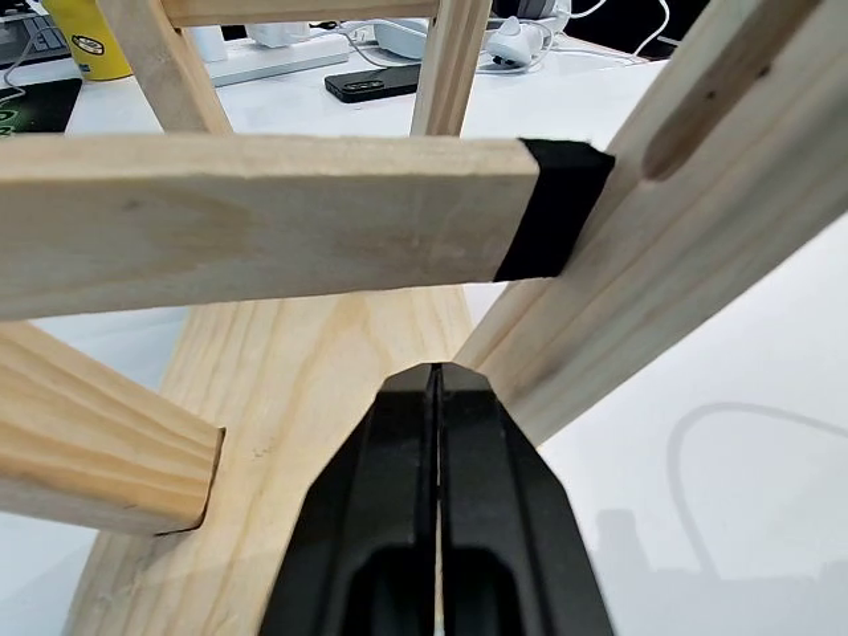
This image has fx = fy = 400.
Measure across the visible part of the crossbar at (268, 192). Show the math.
True size ≈ 2.6 cm
Edge pixels: (267, 136), (270, 297)
Apparent size = sqrt((270 - 267)^2 + (297 - 136)^2) = 161 px
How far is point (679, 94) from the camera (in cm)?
6.2
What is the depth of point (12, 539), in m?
0.144
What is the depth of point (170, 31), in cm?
15.0
